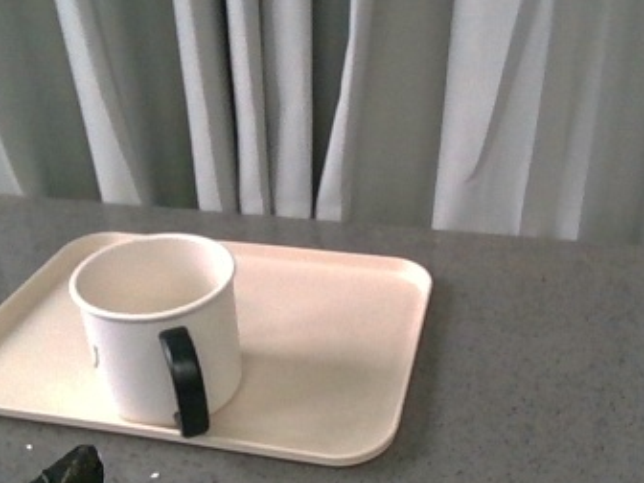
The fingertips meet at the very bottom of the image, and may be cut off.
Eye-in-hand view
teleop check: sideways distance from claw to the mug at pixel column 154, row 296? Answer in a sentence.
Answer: The left/right displacement of the mug at pixel column 154, row 296 relative to the tool tip is 5.5 in to the left.
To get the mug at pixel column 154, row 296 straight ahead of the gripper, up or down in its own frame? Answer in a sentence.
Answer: For pointing at the mug at pixel column 154, row 296, the required vertical shift in the gripper's frame is down.
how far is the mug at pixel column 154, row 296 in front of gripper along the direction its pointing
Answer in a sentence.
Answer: Only counting the approach direction, the mug at pixel column 154, row 296 is forward of the fingertip plane by 13.9 in.
